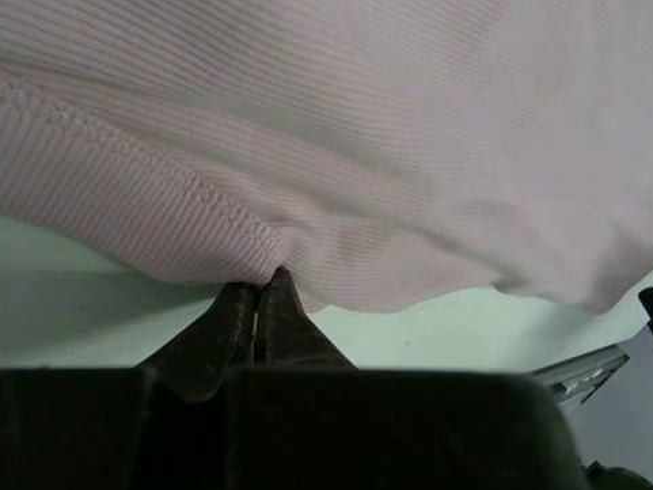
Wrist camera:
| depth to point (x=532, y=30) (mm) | 152 |
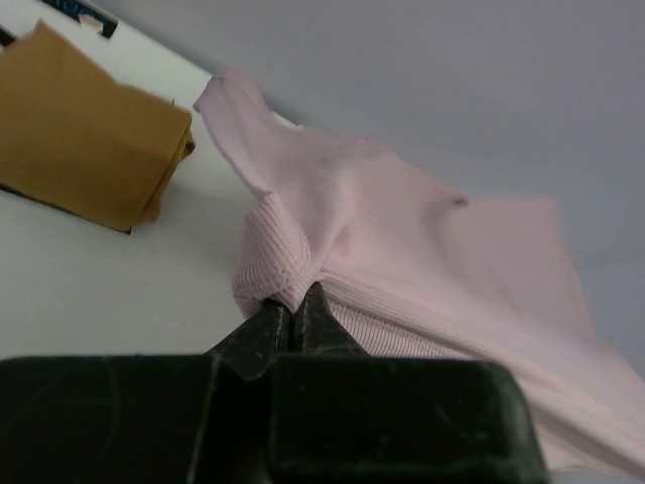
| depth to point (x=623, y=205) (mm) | 695 |
